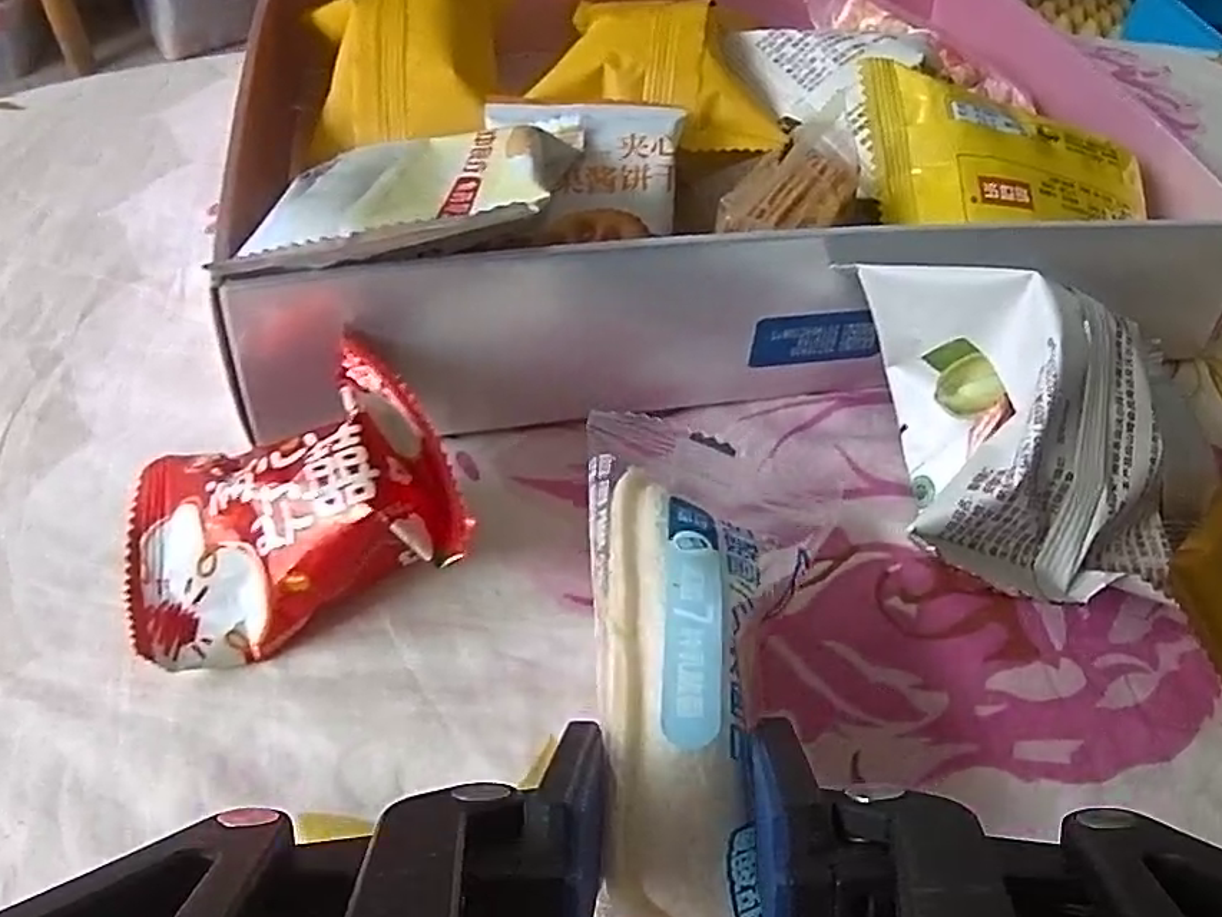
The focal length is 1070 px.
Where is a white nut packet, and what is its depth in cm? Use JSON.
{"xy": [1033, 443], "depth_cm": 18.3}
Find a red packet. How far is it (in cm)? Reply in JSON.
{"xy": [288, 543], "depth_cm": 18.3}
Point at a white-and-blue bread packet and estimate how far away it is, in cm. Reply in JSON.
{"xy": [675, 644], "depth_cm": 14.2}
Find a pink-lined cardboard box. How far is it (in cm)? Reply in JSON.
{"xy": [747, 343], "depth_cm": 23.0}
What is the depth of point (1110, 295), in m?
0.249
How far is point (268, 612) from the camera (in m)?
0.184
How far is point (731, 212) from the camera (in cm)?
22.3
